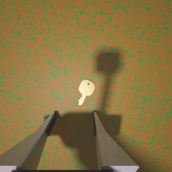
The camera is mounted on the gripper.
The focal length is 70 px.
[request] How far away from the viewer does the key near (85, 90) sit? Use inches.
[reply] approximately 5.1 in
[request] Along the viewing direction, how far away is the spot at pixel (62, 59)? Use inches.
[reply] approximately 5.1 in
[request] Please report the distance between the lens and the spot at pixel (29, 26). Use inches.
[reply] approximately 5.0 in
